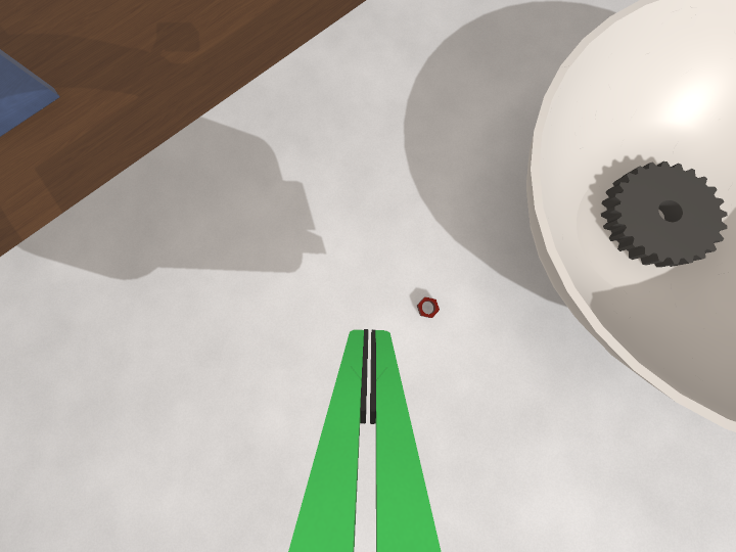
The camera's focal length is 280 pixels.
need distance the point at (x=251, y=159) to the gear at pixel (x=677, y=207)
Options: 102.1 centimeters | 22.3 centimeters | 37.1 centimeters | 61.5 centimeters
Answer:
22.3 centimeters
What's the depth to the bowl at pixel (x=617, y=126)?
Options: 14.4 centimeters | 21.9 centimeters
Answer:
14.4 centimeters
Give me the depth of the point at (x=685, y=60).
Options: 12.8 centimeters | 6.8 centimeters
Answer:
12.8 centimeters
Work out how far the nut at pixel (x=433, y=304) is from the camera's viewpoint.
Options: 4.4 centimeters | 7.9 centimeters | 14.1 centimeters | 2.5 centimeters
Answer:
14.1 centimeters
For the point at (x=251, y=159) and the point at (x=410, y=391), which is farther from the camera?
Options: the point at (x=410, y=391) | the point at (x=251, y=159)
Answer:
the point at (x=251, y=159)
